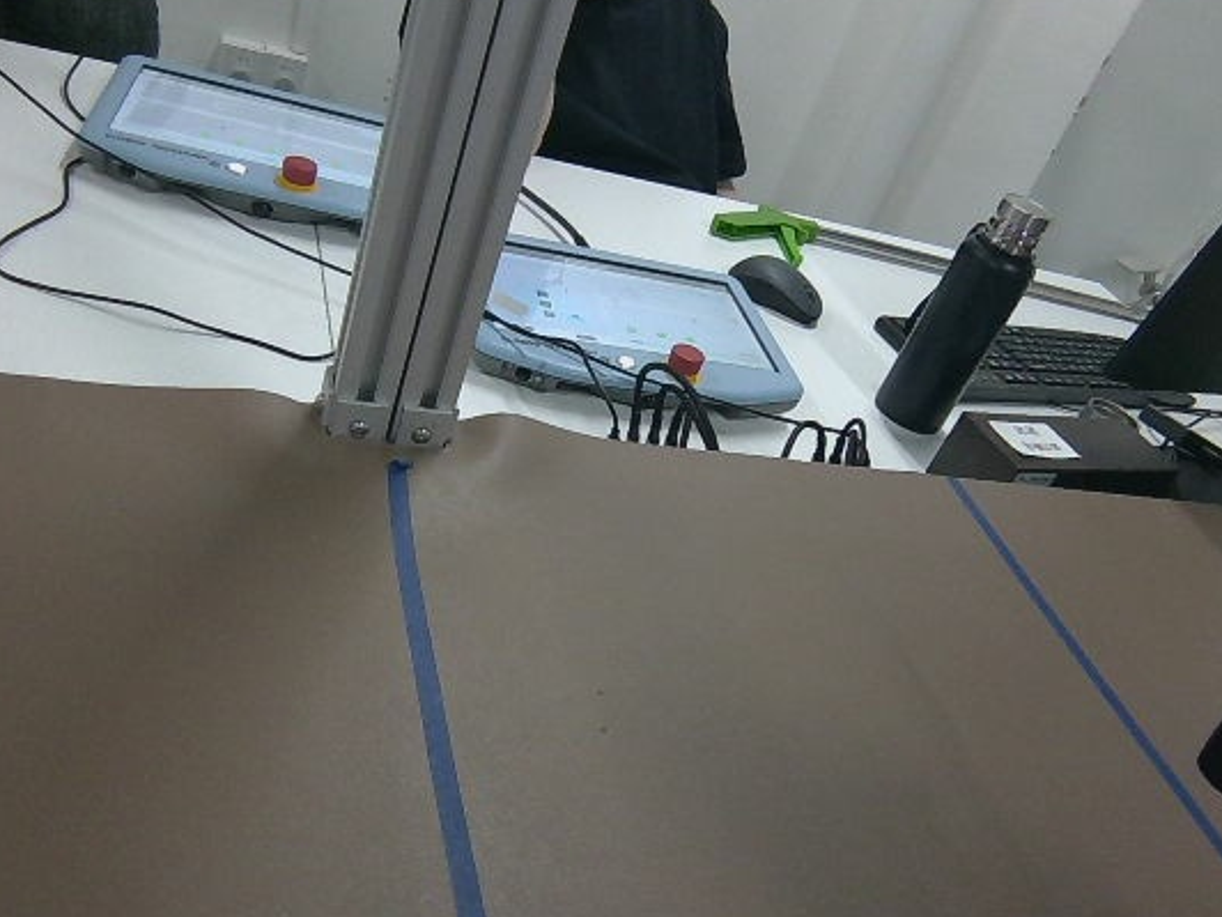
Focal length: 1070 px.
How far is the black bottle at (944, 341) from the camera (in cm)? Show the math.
Physical size ~ 23.1 cm
Opposite edges: (895, 422), (1032, 201)
Size in the image = sqrt((1032 - 895)**2 + (422 - 201)**2) = 260 px
Depth = focal length * physical size / size in the image = 1070 * 23.1 / 260 = 95.1 cm
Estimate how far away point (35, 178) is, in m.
0.85
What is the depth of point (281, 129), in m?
1.00
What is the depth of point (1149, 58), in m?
2.08
